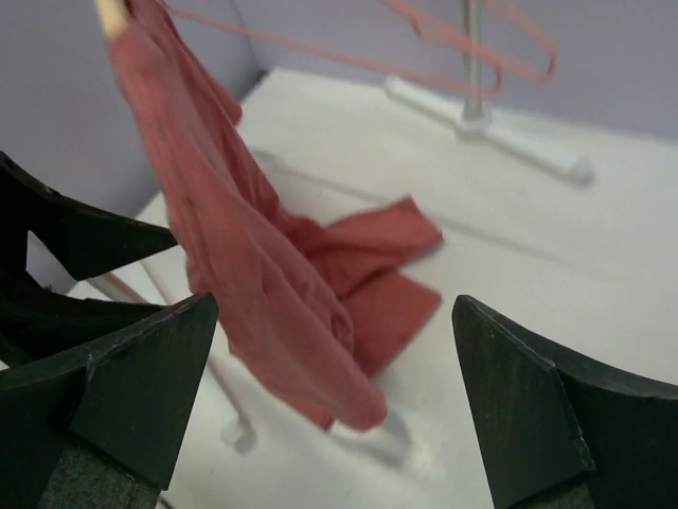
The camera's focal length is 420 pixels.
Is the surface at (102,444) more than 4.2 cm from where the picture was taken? Write 1 for yes and 0 for no.
Answer:
1
How far does the camera sit from the surface at (75,124)? Use a full sentence.
Answer:
The camera depth at the surface at (75,124) is 64.8 cm.
distance from the surface at (102,444) to the surface at (377,481)? Use a full sentence.
Answer:
Going straight from the surface at (102,444) to the surface at (377,481) covers 40.5 cm.
